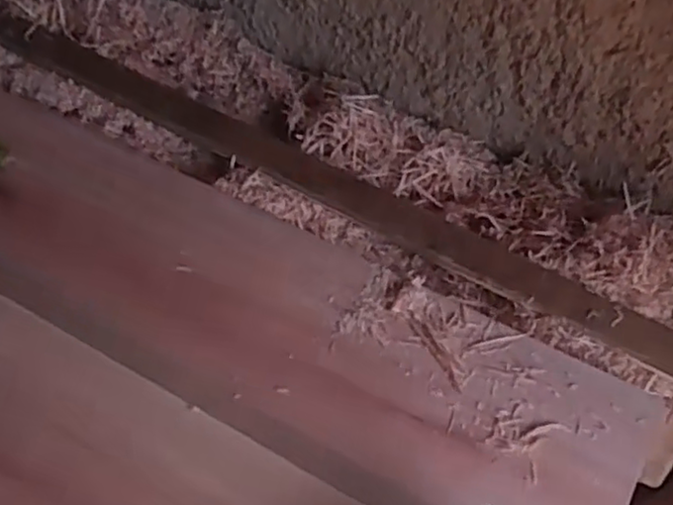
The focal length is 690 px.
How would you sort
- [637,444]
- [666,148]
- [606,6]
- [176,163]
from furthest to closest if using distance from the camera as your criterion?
[176,163]
[666,148]
[606,6]
[637,444]

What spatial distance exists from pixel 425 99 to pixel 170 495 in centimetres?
55.1

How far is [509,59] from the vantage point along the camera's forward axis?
768 mm

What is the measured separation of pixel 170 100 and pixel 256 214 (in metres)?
0.23

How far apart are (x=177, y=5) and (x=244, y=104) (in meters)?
0.17

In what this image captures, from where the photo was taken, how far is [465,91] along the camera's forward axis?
0.83 meters

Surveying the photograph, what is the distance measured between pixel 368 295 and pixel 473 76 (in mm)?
301

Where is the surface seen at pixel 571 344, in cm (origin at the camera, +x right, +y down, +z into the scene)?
(23.7, 9.2, 67.4)

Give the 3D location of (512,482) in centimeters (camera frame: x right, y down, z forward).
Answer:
(15.1, 19.7, 57.4)

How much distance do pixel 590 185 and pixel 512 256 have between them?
0.16 meters

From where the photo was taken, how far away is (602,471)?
0.58 m

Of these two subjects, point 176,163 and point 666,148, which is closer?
point 666,148

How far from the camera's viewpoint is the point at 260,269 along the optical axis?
0.74m

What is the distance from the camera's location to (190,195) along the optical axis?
0.81m

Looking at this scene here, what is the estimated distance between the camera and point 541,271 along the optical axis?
2.361 ft

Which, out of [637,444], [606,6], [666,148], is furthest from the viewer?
[666,148]

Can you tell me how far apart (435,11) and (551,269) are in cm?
31.7

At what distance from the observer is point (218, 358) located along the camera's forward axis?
0.67 meters

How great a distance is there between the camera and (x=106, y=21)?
99.5 centimetres

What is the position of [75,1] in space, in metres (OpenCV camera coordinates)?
(-0.357, -0.347, 1.013)

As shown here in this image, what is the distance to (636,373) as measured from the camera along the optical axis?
66.7 centimetres

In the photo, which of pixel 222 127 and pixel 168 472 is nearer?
pixel 168 472

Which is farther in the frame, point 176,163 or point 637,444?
point 176,163
